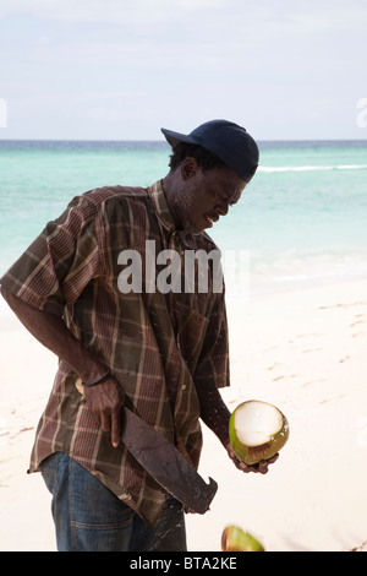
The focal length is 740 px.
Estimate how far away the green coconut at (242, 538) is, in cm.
182.5
